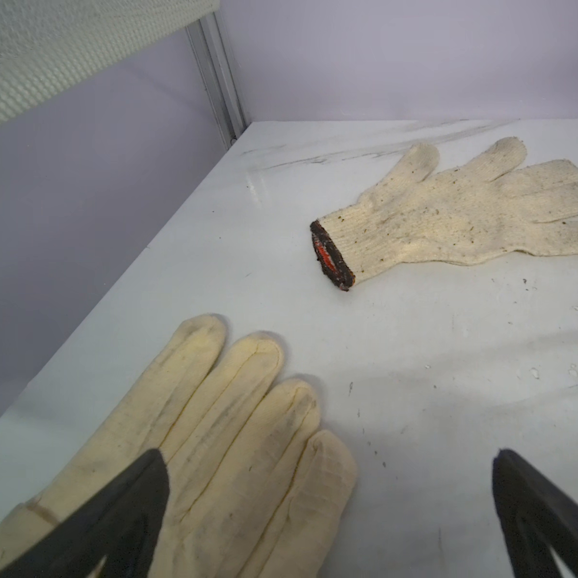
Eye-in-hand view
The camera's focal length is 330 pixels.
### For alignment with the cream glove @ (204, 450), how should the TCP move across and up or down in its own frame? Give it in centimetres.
6.3 to the left; 5.1 down

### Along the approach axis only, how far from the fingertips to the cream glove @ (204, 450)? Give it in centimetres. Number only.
4.6

